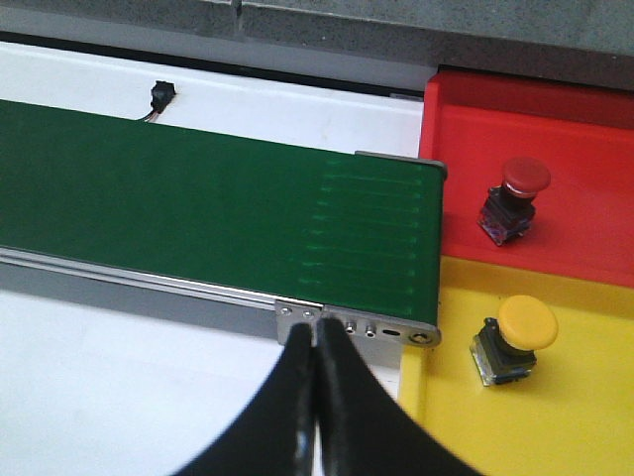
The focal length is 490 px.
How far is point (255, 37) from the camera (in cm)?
53.5
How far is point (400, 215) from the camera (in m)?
0.378
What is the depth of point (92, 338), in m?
0.386
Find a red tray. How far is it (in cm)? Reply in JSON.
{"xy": [485, 119], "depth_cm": 54.7}
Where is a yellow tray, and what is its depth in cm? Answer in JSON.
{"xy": [560, 421], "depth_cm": 35.1}
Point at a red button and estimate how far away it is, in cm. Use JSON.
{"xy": [527, 176], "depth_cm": 39.2}
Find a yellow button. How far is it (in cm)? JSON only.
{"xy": [529, 327], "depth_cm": 31.5}
